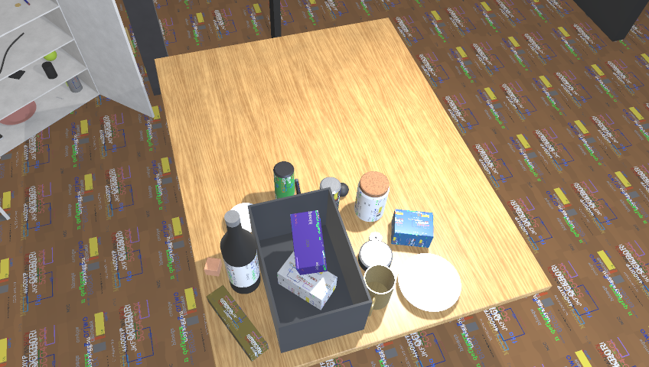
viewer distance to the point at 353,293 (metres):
1.2
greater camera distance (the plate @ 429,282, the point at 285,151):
point at 285,151
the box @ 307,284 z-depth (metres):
1.2
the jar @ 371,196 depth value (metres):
1.3
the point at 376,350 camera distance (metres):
2.0
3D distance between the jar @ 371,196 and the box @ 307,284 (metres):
0.3
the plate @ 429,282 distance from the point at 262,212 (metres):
0.4
